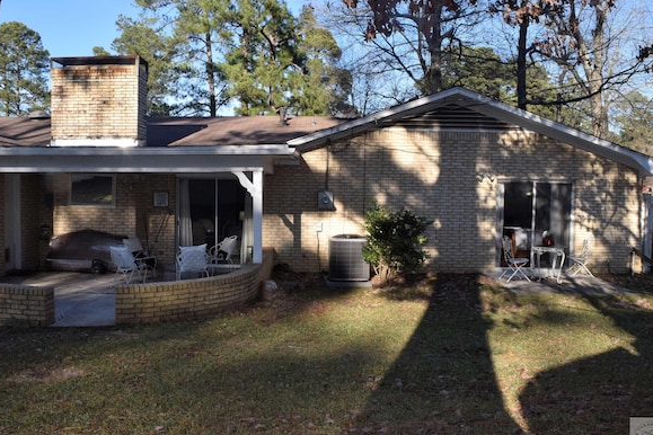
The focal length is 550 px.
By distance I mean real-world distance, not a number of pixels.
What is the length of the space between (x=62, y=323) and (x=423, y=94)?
63.6 ft

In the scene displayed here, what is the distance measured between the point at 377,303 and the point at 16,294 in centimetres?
579

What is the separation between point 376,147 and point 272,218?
285 cm

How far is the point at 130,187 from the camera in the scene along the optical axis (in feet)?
40.9

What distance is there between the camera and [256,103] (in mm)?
25160

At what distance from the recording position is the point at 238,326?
26.6 ft

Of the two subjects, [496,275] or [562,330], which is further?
[496,275]

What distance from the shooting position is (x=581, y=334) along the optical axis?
26.4 ft

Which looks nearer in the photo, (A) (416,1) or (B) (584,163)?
(A) (416,1)

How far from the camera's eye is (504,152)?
12.5 m

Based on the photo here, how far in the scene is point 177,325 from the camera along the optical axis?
8.07 metres

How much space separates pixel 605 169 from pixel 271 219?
7.64 metres

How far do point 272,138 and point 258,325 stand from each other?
5749mm

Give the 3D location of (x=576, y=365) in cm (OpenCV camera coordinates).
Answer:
(293, 173, 654)

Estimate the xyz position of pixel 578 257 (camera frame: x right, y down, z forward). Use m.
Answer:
(5.67, 0.90, 12.62)

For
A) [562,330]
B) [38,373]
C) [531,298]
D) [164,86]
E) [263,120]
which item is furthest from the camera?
[164,86]

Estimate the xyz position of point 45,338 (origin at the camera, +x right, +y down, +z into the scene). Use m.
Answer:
(-3.74, 1.61, 7.26)

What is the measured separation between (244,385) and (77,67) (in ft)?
28.2

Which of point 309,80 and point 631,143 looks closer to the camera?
point 309,80

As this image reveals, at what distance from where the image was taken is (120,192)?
40.9 ft

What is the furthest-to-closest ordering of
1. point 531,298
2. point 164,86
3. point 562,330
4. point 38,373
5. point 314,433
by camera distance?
1. point 164,86
2. point 531,298
3. point 562,330
4. point 38,373
5. point 314,433

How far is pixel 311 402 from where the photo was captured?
207 inches

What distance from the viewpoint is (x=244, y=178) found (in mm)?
10173
